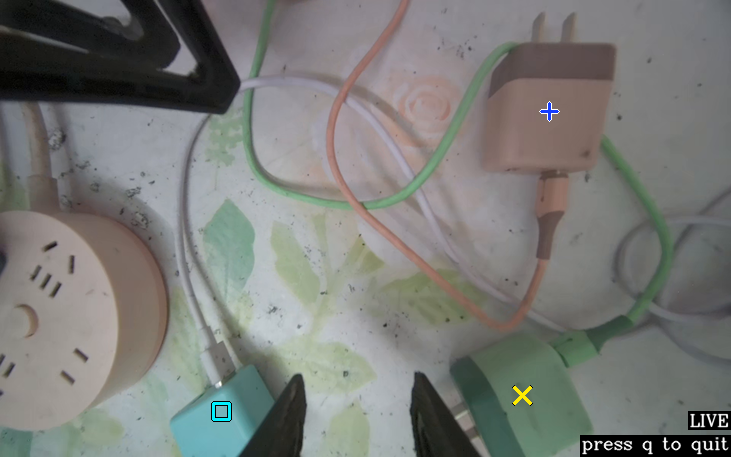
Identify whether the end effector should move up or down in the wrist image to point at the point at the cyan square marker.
To line up on the point at the cyan square marker, the camera view shows the gripper should go down.

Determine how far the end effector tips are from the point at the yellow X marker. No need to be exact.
The point at the yellow X marker lies roughly 7 cm from the fingertips.

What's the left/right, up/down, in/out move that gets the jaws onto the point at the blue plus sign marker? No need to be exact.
Measured from the fingertips in the gripper frame, the point at the blue plus sign marker lies 8 cm to the right, 9 cm up and 5 cm forward.

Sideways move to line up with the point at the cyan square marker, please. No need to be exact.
Measured left/right from the fingertips, the point at the cyan square marker sits 6 cm to the left.

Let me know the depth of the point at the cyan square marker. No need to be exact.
The distance from the camera to the point at the cyan square marker is 12 cm.

